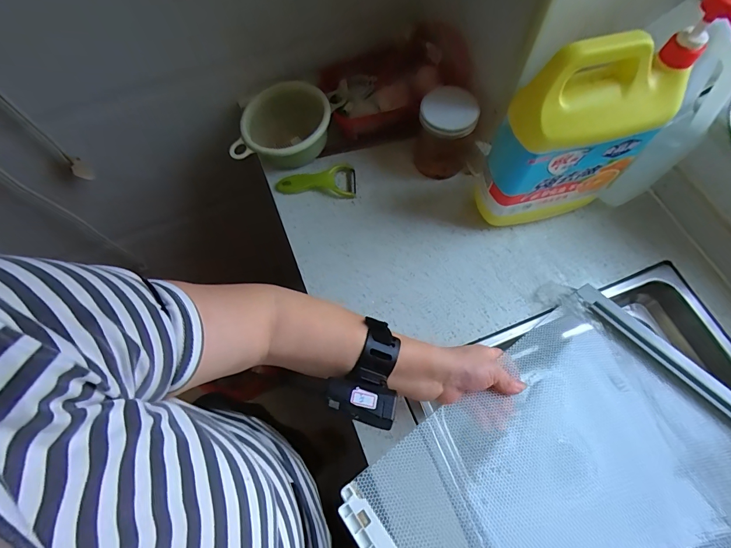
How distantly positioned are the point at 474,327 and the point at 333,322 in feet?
0.780

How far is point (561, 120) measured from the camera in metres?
0.375

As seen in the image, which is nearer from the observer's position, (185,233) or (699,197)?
(699,197)

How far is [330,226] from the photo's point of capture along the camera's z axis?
1.910 feet

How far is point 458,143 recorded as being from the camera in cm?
57.4

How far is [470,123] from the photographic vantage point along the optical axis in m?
0.512

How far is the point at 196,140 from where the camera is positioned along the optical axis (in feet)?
2.210

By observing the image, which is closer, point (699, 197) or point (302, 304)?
point (302, 304)

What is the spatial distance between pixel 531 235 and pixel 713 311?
26.5 cm

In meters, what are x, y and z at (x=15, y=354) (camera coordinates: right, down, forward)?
(-0.138, 0.032, 0.145)

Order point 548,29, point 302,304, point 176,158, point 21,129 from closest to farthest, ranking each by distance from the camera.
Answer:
1. point 302,304
2. point 548,29
3. point 21,129
4. point 176,158

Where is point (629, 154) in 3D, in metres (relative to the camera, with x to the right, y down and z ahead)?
(0.325, -0.148, 0.451)

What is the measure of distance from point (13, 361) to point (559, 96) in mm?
445

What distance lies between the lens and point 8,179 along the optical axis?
1.799 feet

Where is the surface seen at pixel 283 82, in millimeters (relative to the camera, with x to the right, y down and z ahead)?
(-133, -309, 590)

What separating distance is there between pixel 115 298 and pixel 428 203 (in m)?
0.479

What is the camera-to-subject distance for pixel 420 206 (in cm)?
59.5

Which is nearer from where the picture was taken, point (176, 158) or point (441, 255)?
point (441, 255)

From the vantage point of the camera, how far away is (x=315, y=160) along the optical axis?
2.039ft

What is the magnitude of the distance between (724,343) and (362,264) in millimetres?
521

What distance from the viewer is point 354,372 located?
36.5 cm

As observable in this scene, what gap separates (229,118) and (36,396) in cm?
60.2

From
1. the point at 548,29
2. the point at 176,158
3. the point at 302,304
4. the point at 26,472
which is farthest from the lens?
the point at 176,158
